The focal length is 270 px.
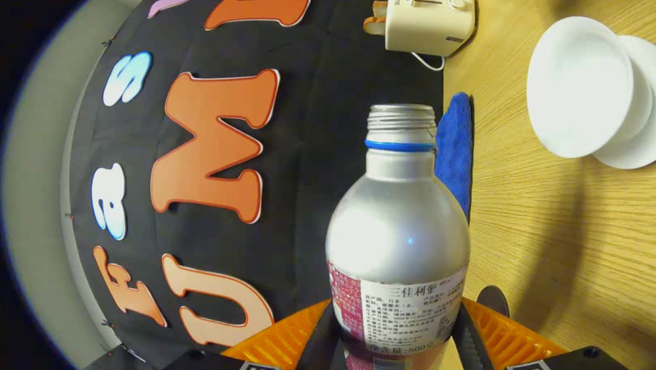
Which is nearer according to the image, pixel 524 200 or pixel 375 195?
pixel 375 195

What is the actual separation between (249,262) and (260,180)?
0.199m

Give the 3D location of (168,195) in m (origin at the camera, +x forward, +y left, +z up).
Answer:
(0.561, 0.399, -0.022)

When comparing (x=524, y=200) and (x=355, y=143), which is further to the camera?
(x=355, y=143)

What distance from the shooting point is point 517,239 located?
7.78 inches

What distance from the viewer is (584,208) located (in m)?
0.111

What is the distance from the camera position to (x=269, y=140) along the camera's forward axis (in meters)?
0.537

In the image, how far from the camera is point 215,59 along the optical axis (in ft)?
1.890

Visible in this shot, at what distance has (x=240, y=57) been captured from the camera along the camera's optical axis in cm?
57.2

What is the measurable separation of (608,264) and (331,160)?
1.603 ft

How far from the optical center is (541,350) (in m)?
0.055

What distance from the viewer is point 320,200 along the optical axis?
1.719 feet

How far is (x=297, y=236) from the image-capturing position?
1.713 ft

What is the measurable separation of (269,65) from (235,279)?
55.2cm

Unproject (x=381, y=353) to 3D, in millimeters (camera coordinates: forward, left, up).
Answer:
(92, -19, -84)

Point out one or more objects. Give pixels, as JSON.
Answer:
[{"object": "white teacup", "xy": [578, 85]}, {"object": "silver water bottle", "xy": [398, 225]}]

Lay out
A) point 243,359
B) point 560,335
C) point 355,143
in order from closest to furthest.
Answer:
point 243,359
point 560,335
point 355,143
